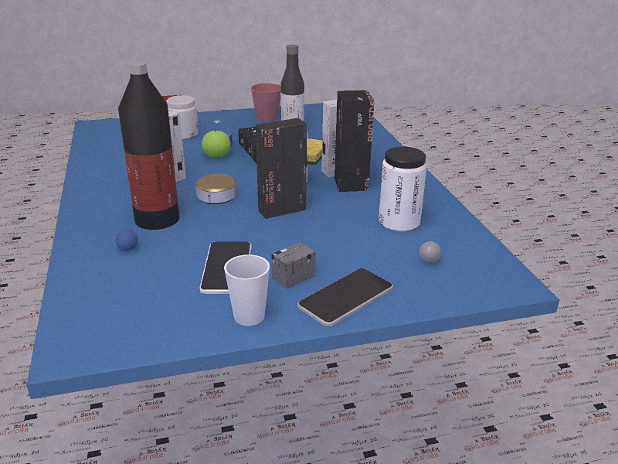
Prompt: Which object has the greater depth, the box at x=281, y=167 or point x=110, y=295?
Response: The box at x=281, y=167.

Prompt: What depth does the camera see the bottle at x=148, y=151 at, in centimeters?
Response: 113.6 centimeters.

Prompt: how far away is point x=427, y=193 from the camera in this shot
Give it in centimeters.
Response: 136.5 centimeters.

